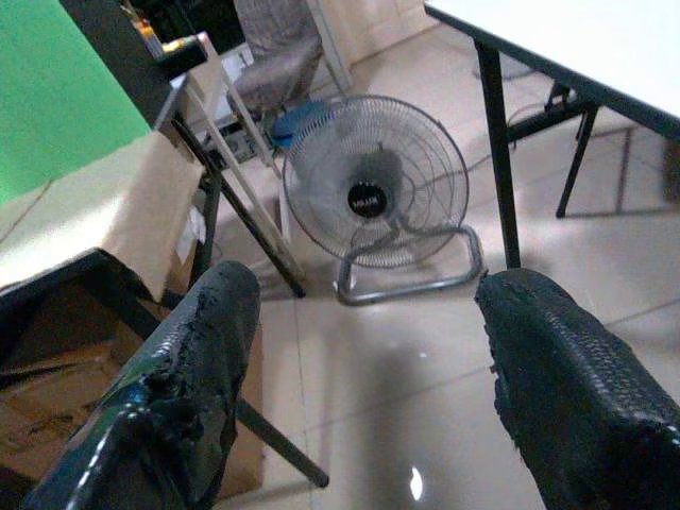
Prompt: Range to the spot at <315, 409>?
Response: about 106 cm

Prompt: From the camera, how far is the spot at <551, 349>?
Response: about 7 cm

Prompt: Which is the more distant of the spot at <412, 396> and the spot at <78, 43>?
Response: the spot at <412, 396>

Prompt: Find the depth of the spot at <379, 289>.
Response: about 125 cm

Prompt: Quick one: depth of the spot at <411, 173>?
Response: about 110 cm

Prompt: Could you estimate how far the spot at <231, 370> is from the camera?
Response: about 8 cm

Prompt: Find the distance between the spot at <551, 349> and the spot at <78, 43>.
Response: about 75 cm

